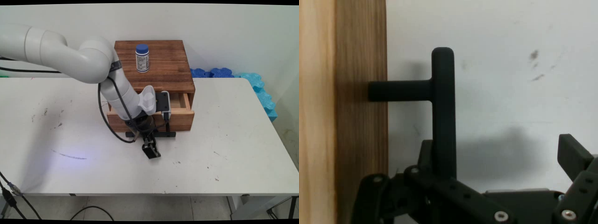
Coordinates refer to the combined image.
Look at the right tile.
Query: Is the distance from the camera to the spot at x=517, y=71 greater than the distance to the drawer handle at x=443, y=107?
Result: Yes
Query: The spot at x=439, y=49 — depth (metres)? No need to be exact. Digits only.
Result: 0.18
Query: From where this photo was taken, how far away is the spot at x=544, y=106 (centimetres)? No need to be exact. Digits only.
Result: 24
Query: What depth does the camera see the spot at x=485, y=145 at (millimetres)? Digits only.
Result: 242
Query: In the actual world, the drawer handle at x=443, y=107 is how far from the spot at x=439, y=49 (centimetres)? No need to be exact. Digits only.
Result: 4
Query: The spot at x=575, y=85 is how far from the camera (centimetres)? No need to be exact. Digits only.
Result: 24
